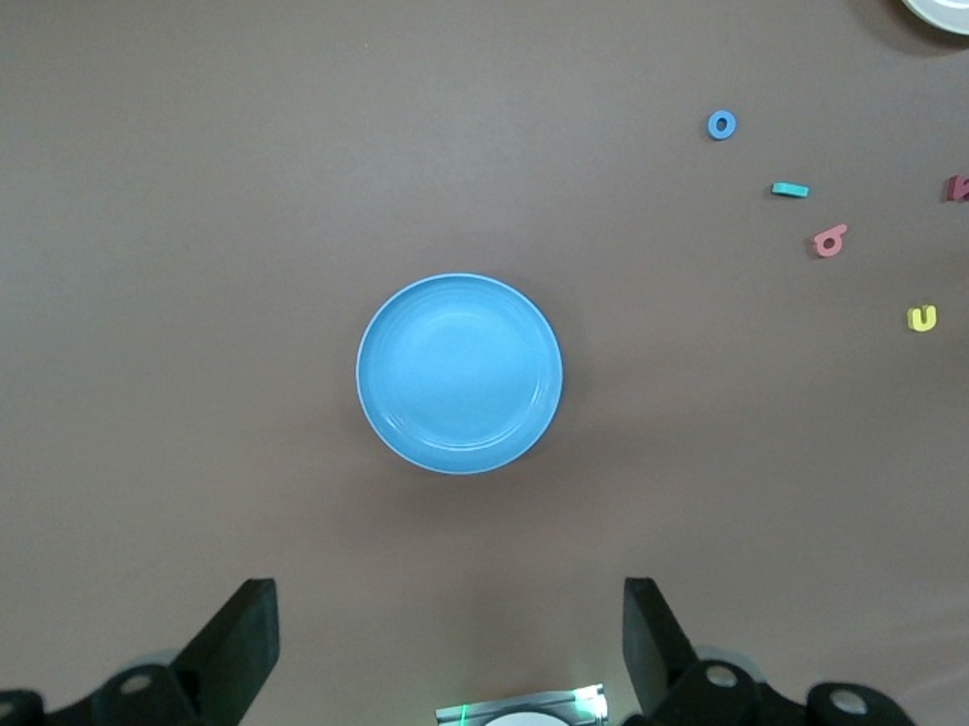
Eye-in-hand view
### Looking at the wrist feed, should the fingers be moved up or down to point at the blue plate at (459, 372)?
Up.

### What's the along-axis gap between the gripper tips and the blue plate at (459, 372)?
42.1 centimeters.

